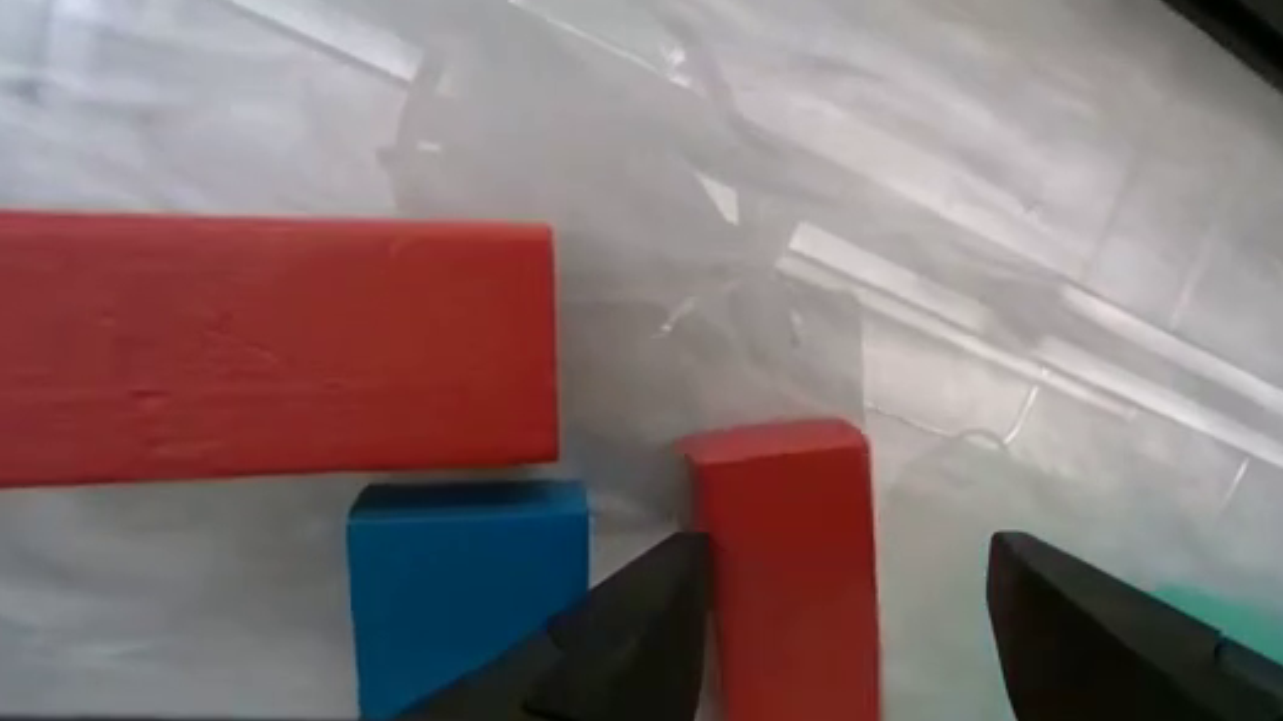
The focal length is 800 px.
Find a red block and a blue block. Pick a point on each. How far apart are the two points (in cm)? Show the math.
Red block: at (190, 349), depth ≈ 8.7 cm
Blue block: at (467, 555), depth ≈ 10.1 cm
Difference across the image ≈ 3.6 cm
Depth difference = 10.1 − 8.7 = 1.4 cm
Straight-line distance = √(difference across the image² + depth difference²) = √(3.6² + 1.4²) = 3.9 cm
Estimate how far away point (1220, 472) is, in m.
0.15
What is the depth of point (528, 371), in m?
0.10
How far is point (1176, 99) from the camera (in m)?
0.13
